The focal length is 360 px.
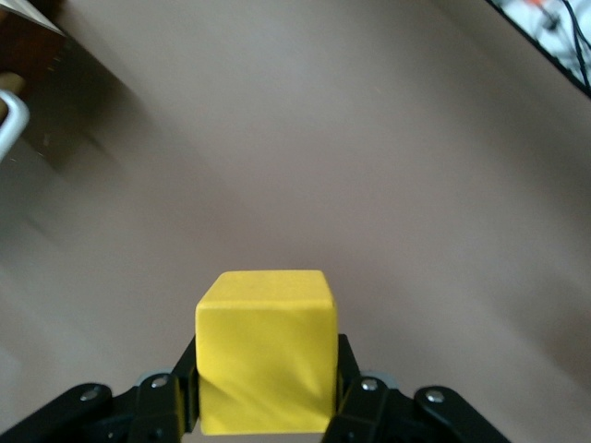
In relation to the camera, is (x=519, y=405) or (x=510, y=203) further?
(x=519, y=405)

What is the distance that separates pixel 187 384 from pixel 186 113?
449mm

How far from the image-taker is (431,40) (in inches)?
17.74

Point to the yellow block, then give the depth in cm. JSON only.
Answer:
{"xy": [266, 342], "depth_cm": 12.3}

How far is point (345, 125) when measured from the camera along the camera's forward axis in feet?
1.570

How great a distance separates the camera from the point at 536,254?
18.56 inches

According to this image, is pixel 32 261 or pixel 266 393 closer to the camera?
pixel 266 393

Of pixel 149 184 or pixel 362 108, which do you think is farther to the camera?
pixel 149 184

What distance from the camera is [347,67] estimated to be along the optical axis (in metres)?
0.468

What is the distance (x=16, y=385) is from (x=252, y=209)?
523 millimetres

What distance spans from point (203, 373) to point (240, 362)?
1.4cm

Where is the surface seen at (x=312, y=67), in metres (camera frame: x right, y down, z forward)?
(0.020, -0.206, 0.473)

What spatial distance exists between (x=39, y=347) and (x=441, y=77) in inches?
29.34

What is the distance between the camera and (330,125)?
0.481m

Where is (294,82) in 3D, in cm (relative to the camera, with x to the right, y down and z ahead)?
(-0.5, -18.9, 47.9)

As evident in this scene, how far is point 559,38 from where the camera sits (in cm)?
43.2

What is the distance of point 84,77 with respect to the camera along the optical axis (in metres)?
0.513

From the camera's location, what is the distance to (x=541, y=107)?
1.463ft
